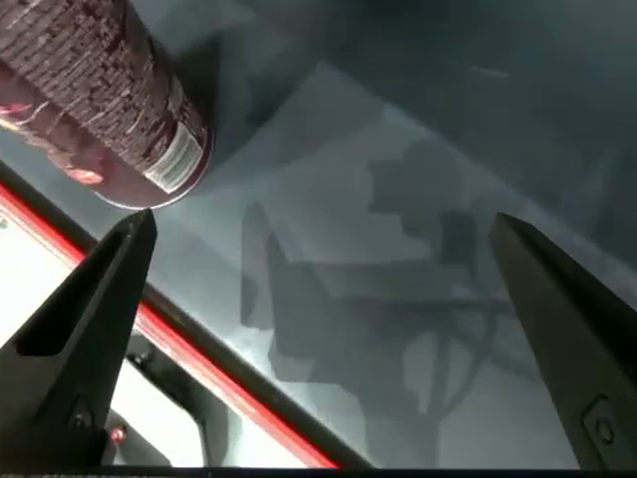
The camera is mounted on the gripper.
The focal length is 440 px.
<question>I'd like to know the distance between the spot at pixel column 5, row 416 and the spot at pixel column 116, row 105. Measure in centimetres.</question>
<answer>11.1</answer>
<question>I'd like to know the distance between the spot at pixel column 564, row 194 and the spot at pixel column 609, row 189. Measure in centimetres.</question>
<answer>2.2</answer>
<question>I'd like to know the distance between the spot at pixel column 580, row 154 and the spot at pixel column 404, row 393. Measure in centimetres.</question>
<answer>14.7</answer>
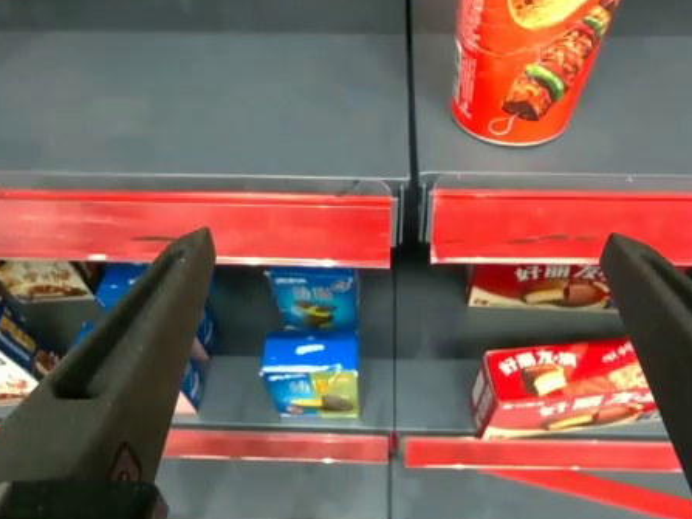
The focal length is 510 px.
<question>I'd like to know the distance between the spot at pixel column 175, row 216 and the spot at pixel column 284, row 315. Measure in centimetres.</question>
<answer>35.0</answer>
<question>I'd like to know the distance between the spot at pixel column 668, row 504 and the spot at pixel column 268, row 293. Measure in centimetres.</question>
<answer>72.8</answer>
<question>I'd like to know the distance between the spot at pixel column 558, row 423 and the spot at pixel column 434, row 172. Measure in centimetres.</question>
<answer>38.3</answer>
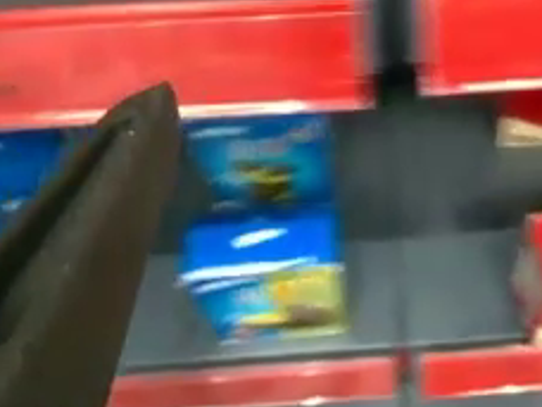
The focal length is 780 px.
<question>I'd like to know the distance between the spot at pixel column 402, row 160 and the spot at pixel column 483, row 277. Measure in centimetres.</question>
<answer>12.0</answer>
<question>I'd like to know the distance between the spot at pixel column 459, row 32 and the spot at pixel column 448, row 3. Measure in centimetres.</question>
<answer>1.0</answer>
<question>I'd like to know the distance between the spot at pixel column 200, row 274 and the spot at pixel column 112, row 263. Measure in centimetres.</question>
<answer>39.6</answer>
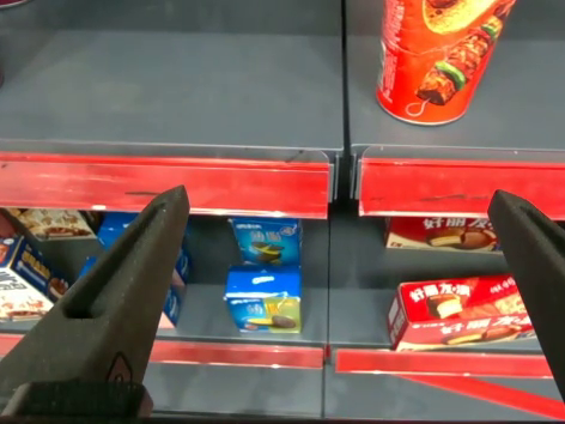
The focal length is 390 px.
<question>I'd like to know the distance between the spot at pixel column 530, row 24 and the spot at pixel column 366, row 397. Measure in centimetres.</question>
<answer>73.2</answer>
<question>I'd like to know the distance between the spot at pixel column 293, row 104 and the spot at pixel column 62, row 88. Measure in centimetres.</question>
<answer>17.9</answer>
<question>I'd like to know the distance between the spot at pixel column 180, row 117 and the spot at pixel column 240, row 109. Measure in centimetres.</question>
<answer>4.2</answer>
